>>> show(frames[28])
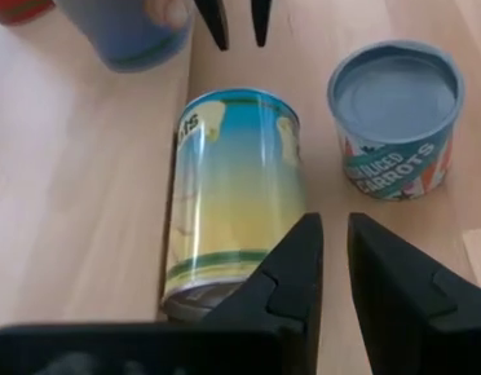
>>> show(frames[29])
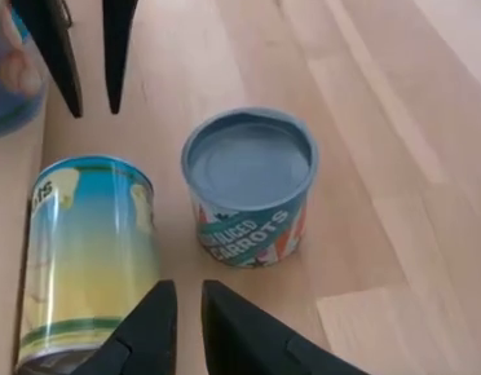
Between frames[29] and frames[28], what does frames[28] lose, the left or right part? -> right
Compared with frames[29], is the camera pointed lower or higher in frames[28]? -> lower
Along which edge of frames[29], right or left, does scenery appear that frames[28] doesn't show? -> right
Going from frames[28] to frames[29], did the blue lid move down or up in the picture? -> down
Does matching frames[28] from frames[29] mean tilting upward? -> no
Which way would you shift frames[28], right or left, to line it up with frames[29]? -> left
